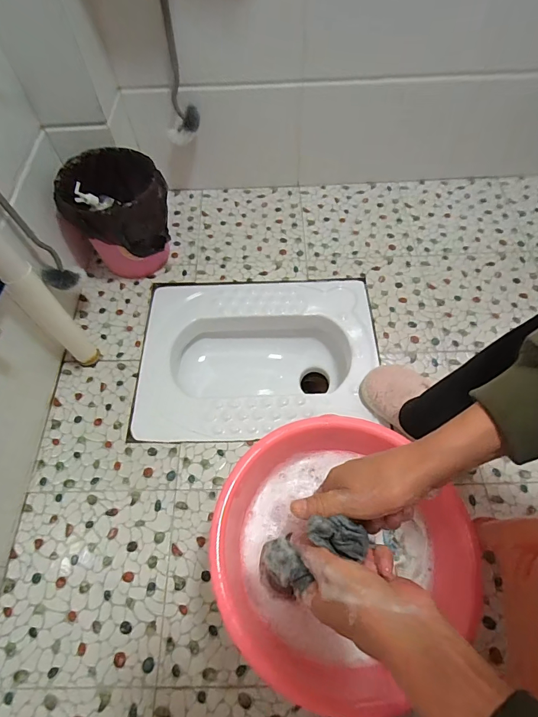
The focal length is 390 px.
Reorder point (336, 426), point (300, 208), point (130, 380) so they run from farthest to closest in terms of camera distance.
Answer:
point (300, 208) > point (130, 380) > point (336, 426)

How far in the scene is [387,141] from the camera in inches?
45.34

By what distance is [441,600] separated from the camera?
0.511 metres

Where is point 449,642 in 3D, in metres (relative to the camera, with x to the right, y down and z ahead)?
(0.119, 0.189, 0.257)

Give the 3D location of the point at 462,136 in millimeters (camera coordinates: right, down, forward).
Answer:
(573, -658, 1156)

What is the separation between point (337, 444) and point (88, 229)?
2.284ft

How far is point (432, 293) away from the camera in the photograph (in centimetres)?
98.0

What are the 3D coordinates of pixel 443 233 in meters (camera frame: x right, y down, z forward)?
(0.486, -0.348, 1.082)

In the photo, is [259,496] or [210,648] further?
[210,648]

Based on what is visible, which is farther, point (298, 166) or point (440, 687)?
point (298, 166)

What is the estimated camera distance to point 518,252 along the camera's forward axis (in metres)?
1.041

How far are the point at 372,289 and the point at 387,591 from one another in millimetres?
806

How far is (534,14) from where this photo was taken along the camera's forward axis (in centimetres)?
86.1

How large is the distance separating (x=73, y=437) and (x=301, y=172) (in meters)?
1.007

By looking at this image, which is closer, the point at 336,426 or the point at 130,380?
the point at 336,426

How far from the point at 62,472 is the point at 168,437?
22.0cm

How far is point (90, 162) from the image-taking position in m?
0.897

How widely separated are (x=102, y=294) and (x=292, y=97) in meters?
0.696

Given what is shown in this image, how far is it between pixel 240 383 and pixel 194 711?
0.644m

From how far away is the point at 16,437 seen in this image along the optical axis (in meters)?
0.760

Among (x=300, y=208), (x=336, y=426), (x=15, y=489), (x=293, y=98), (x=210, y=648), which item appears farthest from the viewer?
(x=300, y=208)

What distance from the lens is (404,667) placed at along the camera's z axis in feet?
0.829

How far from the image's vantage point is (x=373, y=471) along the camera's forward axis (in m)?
0.336
